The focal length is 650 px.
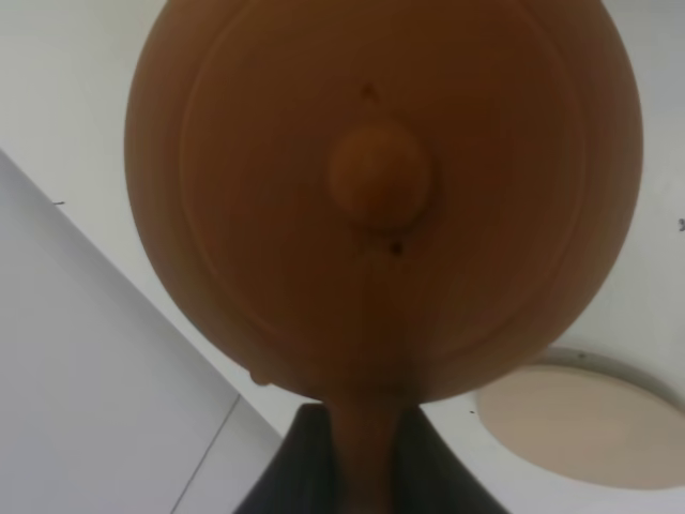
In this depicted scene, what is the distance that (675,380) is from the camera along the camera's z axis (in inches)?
11.79

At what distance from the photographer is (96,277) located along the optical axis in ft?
1.262

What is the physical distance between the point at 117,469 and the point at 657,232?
32.5 centimetres

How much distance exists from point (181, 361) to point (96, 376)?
53mm

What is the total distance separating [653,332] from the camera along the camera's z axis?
288 mm

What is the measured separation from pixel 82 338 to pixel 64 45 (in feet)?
0.593

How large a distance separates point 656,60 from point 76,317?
0.325 metres

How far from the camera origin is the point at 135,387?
405 mm

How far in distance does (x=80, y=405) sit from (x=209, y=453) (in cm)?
9.2

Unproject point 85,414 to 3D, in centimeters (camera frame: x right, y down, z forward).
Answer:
(-15.0, 9.4, 38.6)

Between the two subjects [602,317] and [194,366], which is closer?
[602,317]

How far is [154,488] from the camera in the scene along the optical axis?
0.410m

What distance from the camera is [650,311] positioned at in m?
0.281

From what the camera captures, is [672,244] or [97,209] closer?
[672,244]

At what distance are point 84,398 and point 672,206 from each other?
32.6cm

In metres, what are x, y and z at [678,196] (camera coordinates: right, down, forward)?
(0.122, -0.021, 0.237)

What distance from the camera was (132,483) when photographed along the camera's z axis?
0.402 m

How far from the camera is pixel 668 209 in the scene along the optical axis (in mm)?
242

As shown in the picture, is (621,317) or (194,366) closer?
(621,317)

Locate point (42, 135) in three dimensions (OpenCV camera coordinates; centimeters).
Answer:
(-14.7, -5.9, 32.5)

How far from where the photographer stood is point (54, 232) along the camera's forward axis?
0.369 m
